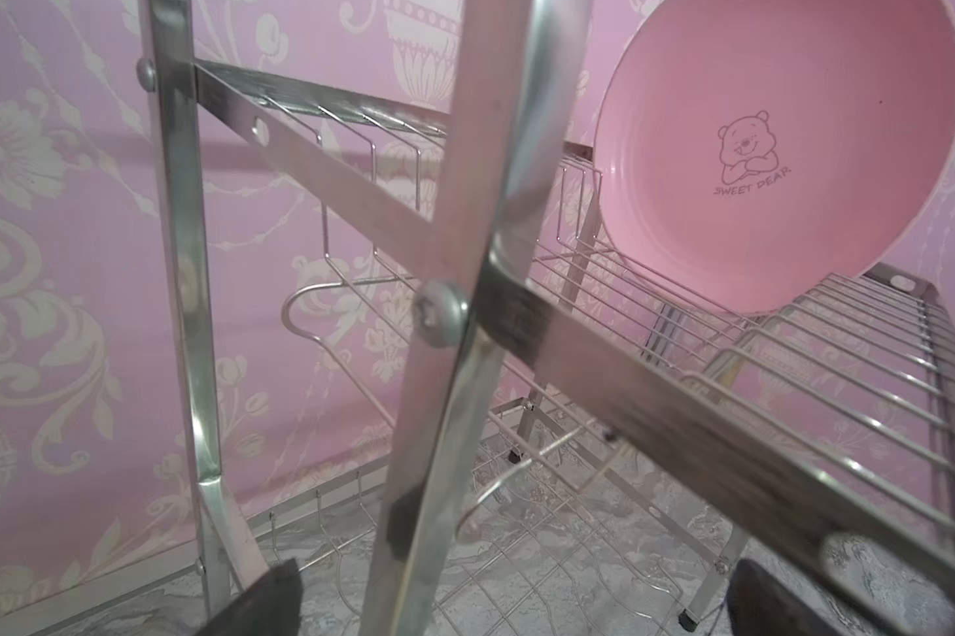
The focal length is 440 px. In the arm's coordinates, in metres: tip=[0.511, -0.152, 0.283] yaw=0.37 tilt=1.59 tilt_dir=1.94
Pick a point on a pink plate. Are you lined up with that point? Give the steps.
Pink plate: at (775, 132)
Going straight down, the gripper lands: below the image
Gap right in the image ≈ 0.147 m
Gap up in the image ≈ 0.241 m
Image right, in the arm's axes = (cos(yaw), sin(yaw)) = (cos(0.37), sin(0.37)) = (0.932, 0.362)
Image up, in the arm's axes = (-sin(yaw), cos(yaw)) = (-0.362, 0.932)
Move = gap right × image right + gap up × image up = 0.147 × (0.932, 0.362) + 0.241 × (-0.362, 0.932) = (0.050, 0.278) m
Goal = tip + move = (0.511, -0.152) + (0.050, 0.278) = (0.561, 0.126) m
Distance to move = √(0.050² + 0.278²) = 0.282 m
Lined up (within 0.02 m)? 0.282 ≥ 0.02, so no
